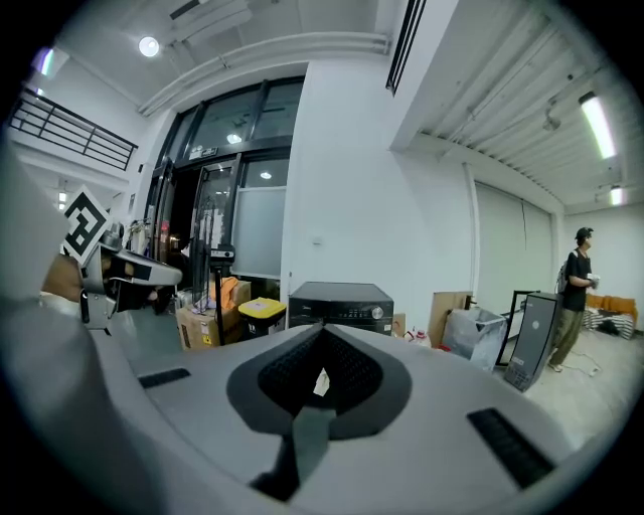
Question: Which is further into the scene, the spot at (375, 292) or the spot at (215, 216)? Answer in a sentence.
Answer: Out of the spot at (375, 292) and the spot at (215, 216), the one further from the camera is the spot at (215, 216).

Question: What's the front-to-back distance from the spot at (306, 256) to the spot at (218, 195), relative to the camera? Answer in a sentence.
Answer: Relative to the camera, the spot at (218, 195) is deeper than the spot at (306, 256) by 42 centimeters.

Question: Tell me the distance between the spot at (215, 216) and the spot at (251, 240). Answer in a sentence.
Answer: A straight line from the spot at (215, 216) to the spot at (251, 240) would be 73 centimeters long.

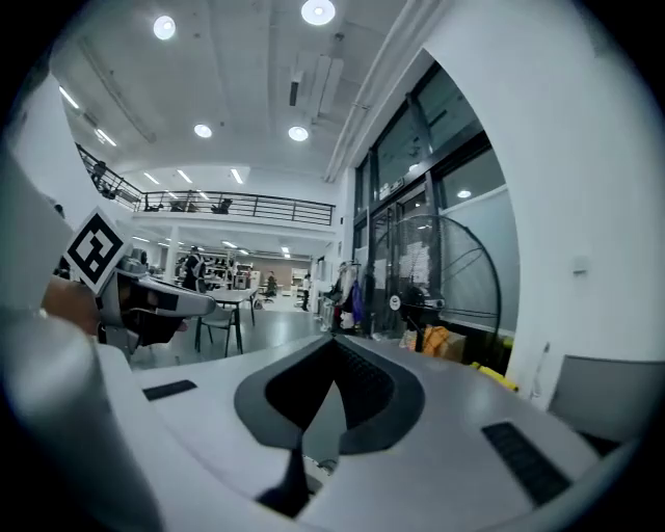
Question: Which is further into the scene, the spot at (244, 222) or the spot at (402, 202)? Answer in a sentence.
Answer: Out of the spot at (244, 222) and the spot at (402, 202), the one further from the camera is the spot at (244, 222).

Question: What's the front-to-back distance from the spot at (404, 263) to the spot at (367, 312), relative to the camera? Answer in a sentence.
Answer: Relative to the camera, the spot at (367, 312) is deeper than the spot at (404, 263) by 84 centimeters.

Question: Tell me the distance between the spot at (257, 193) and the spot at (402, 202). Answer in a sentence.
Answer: A straight line from the spot at (257, 193) to the spot at (402, 202) would be 453 centimeters long.

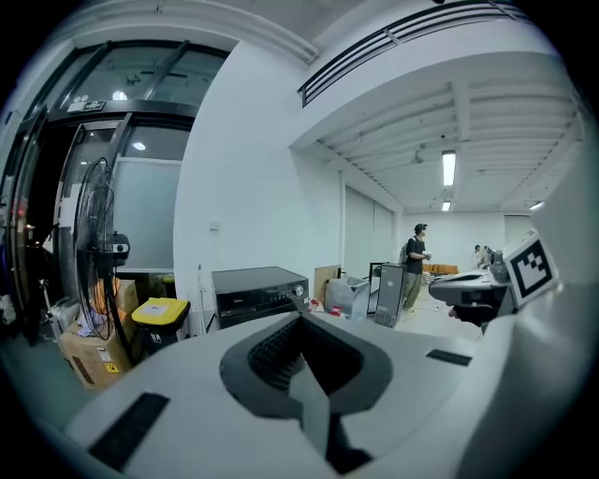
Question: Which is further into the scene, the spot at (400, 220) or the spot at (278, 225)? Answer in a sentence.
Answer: Out of the spot at (400, 220) and the spot at (278, 225), the one further from the camera is the spot at (400, 220).

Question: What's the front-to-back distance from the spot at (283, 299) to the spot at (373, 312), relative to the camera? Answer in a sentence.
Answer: Relative to the camera, the spot at (373, 312) is deeper than the spot at (283, 299) by 147 centimeters.

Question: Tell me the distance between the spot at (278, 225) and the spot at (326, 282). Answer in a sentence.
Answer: A straight line from the spot at (278, 225) to the spot at (326, 282) would be 119 centimeters long.

